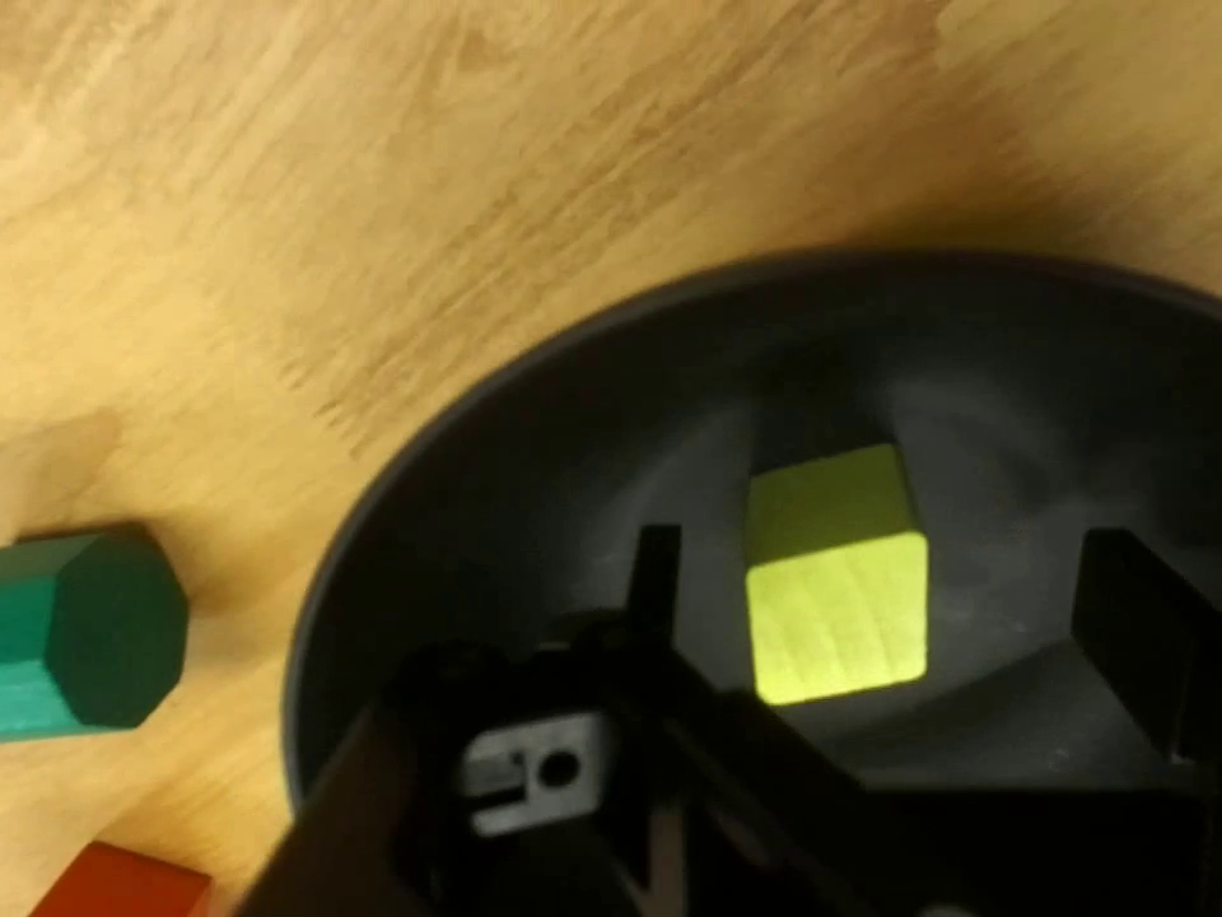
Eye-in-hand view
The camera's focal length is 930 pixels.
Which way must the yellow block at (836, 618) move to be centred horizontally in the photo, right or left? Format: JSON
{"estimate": "left"}
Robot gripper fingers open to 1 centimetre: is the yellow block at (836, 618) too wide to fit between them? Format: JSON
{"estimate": true}
